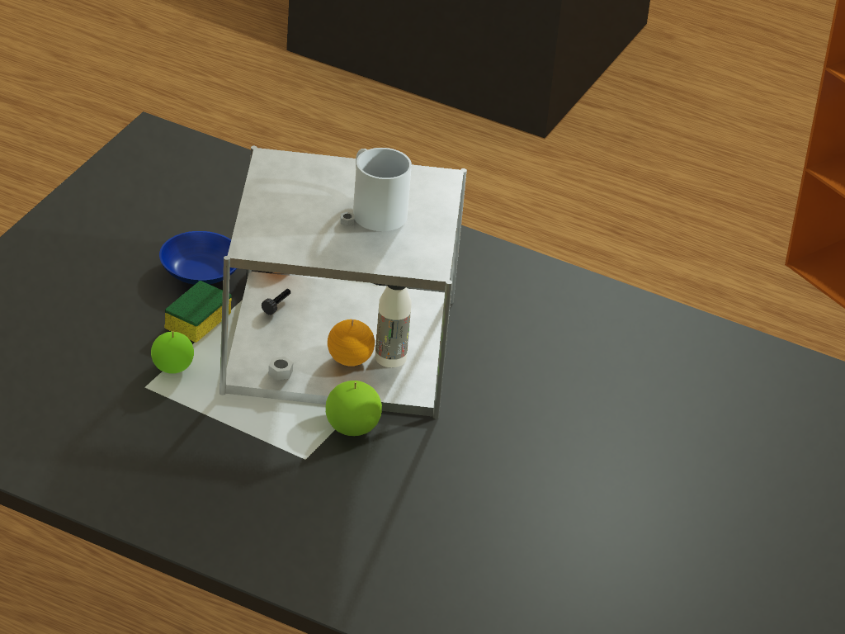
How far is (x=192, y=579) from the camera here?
3553 millimetres

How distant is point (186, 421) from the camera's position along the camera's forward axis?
3.785 metres

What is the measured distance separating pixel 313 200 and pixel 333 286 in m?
0.253

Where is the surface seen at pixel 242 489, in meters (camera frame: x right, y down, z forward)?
(-0.252, 0.240, 3.679)

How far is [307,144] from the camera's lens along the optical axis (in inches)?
223.57

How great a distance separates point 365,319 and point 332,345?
0.448 ft

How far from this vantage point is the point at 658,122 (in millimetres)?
5847

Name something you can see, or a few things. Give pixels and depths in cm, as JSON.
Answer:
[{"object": "sponge", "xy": [195, 311], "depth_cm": 392.7}, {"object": "bottle", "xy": [393, 326], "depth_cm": 384.2}]

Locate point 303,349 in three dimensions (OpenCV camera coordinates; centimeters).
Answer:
(-17.7, 4.8, 390.8)

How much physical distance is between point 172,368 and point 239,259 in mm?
241

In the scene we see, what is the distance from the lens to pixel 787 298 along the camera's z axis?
5.366 meters

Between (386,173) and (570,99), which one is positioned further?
(570,99)

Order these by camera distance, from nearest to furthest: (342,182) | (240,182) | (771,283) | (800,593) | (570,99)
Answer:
(800,593) < (342,182) < (240,182) < (771,283) < (570,99)

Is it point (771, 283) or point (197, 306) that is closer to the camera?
point (197, 306)

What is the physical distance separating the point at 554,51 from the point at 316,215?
1.935 meters

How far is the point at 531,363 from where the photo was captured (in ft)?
12.950

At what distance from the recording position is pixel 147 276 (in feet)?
13.285

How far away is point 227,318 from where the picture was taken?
3752 millimetres
